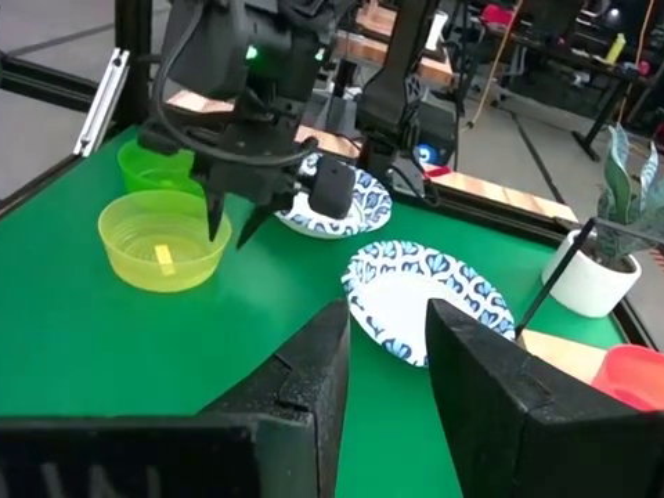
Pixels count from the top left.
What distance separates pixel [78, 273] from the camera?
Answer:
about 0.42 m
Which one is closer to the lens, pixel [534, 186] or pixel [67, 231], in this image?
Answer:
pixel [67, 231]
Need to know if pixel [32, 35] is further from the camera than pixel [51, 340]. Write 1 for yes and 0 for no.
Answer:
1
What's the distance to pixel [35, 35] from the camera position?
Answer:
about 2.93 m
